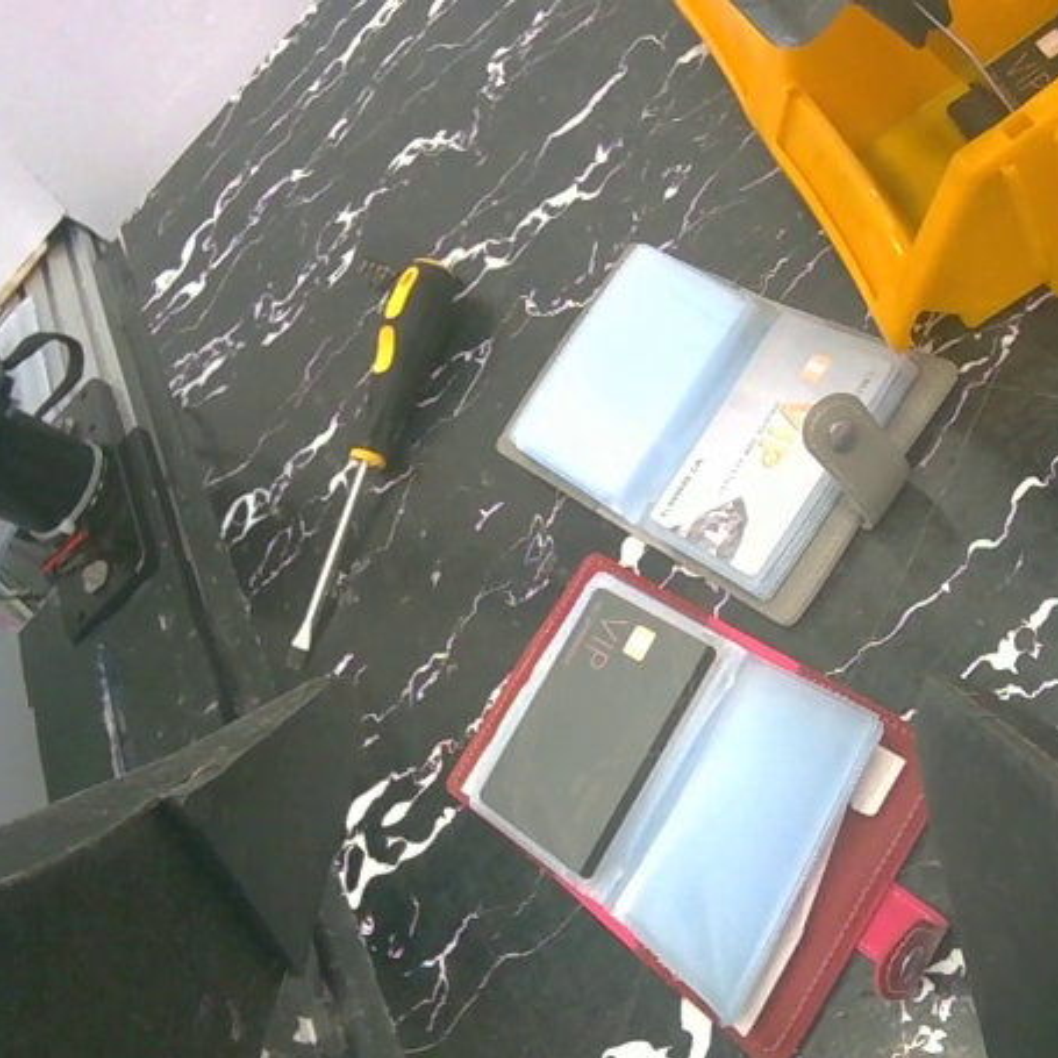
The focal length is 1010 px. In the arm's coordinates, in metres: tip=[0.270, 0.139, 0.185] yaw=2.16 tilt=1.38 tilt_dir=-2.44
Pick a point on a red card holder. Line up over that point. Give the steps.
Red card holder: at (868, 919)
Going straight down, the gripper lands at: (919, 875)
Offset right in the picture ≈ -0.014 m
Offset up in the picture ≈ -0.011 m
Picture right, in the arm's axes = (cos(yaw), sin(yaw)) = (cos(2.16), sin(2.16)) = (-0.556, 0.831)
Picture up, in the arm's axes = (-sin(yaw), cos(yaw)) = (-0.831, -0.556)
Move = offset right × picture right + offset up × picture up = -0.014 × (-0.556, 0.831) + (-0.011) × (-0.831, -0.556) = (0.017, -0.006) m
Target = tip + move = (0.270, 0.139) + (0.017, -0.006) = (0.287, 0.133) m
Length of the move = √(0.017² + (-0.006)²) = 0.018 m
Lined up before the move (within 0.02 m)? 0.018 < 0.02, so yes
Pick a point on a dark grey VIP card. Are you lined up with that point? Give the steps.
Dark grey VIP card: at (615, 691)
Going straight down, the gripper lands at: (919, 875)
Offset right in the picture ≈ -0.091 m
Offset up in the picture ≈ 0.068 m
Picture right, in the arm's axes = (cos(yaw), sin(yaw)) = (cos(2.16), sin(2.16)) = (-0.556, 0.831)
Picture up, in the arm's axes = (-sin(yaw), cos(yaw)) = (-0.831, -0.556)
Move = offset right × picture right + offset up × picture up = -0.091 × (-0.556, 0.831) + 0.068 × (-0.831, -0.556) = (-0.006, -0.113) m
Target = tip + move = (0.270, 0.139) + (-0.006, -0.113) = (0.264, 0.026) m
Length of the move = √((-0.006)² + (-0.113)²) = 0.113 m
Lined up (within 0.02 m)? 0.113 ≥ 0.02, so no
